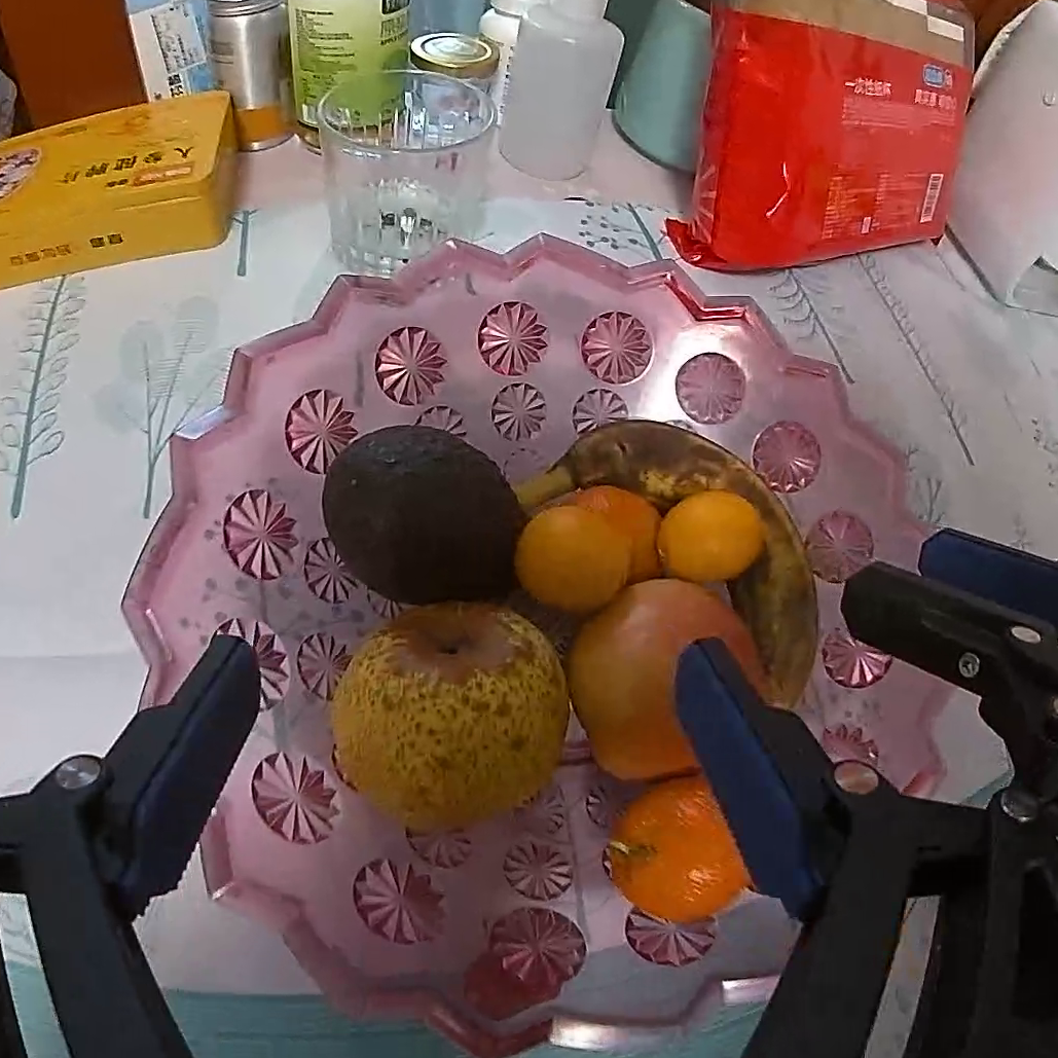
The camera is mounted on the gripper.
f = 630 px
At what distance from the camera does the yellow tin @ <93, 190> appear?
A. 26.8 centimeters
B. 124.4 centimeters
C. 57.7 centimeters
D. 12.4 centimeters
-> A
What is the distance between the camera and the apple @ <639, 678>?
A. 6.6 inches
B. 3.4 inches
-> A
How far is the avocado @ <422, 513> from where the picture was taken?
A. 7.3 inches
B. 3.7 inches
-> A
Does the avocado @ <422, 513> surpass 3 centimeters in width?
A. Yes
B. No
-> A
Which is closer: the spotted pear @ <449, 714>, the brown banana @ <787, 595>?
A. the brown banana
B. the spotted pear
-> B
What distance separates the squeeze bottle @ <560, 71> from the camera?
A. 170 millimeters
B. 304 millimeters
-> B
